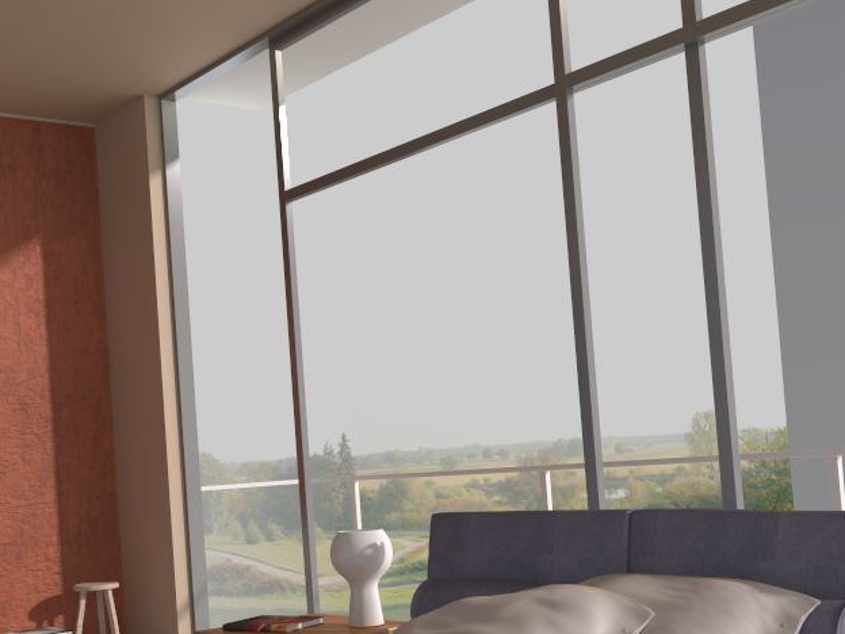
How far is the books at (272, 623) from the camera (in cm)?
442.5
